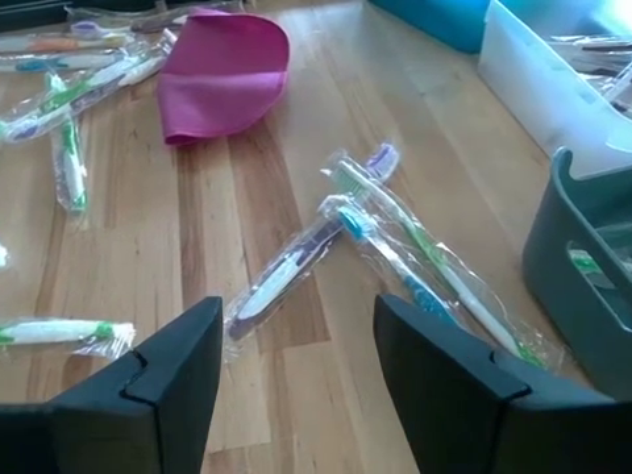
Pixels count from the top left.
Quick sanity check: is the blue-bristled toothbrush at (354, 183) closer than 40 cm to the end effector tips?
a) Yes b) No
a
